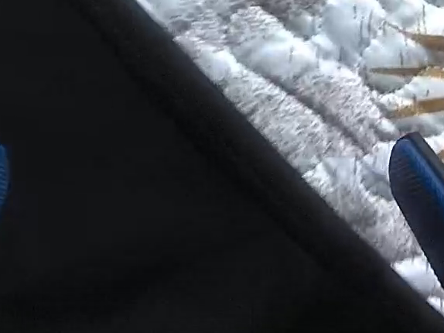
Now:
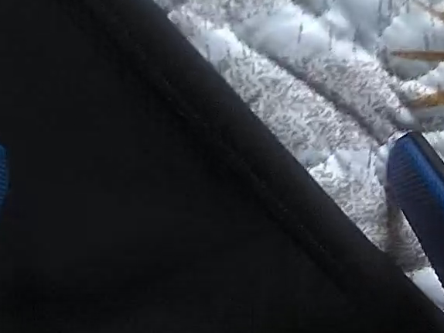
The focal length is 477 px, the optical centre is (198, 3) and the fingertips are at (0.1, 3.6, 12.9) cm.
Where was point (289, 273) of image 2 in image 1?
[287, 271]
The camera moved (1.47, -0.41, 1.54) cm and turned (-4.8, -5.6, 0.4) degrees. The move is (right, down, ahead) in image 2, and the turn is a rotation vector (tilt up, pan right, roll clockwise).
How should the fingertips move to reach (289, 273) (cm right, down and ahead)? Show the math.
In image 1: (287, 271)
Lens distortion: significant, but it mostly cancels in the depth
Corrected for the turn = (287, 271) rotated by (4.8, 5.6, -0.4) degrees = (333, 225)
Disparity in y = 225 − 273 = -48 px
Pixels from centre = 225 − 3 = 222 px
Depth = (focal length × move down − pixels from centre × move ahead) ÷ disparity = (477 × (-0.41) − 222 × 1.54) ÷ (-48) = (-195.57 − 341.88) ÷ (-48) = -537.45 ÷ (-48) = 11.2 cm
Right of the camera ≈ 2.4 cm
Down from the camera ≈ 7.3 cm
Offset = (right, down, depth) − fingertips = (2.4, 7.3, 11.2) − (0.1, 3.6, 12.9) = (2.3, 3.7, -1.7) cm
If I closed now, would that point be between the fingertips? no
